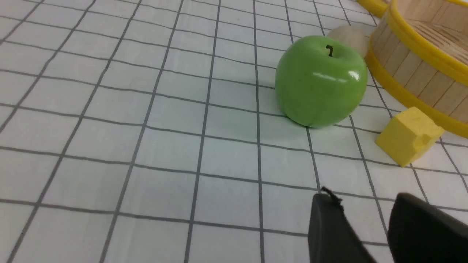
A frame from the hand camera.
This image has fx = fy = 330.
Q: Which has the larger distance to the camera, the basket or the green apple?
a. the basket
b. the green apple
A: a
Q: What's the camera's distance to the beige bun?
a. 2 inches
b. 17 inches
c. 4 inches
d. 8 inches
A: b
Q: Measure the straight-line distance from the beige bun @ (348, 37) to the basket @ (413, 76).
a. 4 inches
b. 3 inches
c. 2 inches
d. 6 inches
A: a
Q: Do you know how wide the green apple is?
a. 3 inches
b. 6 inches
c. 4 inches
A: a
